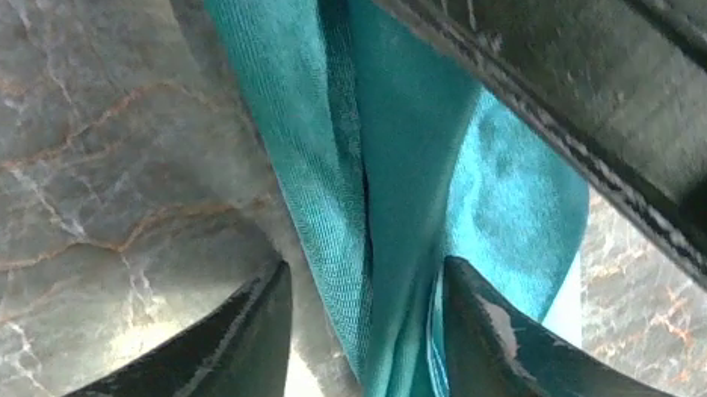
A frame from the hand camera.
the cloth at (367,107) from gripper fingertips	4.1 cm
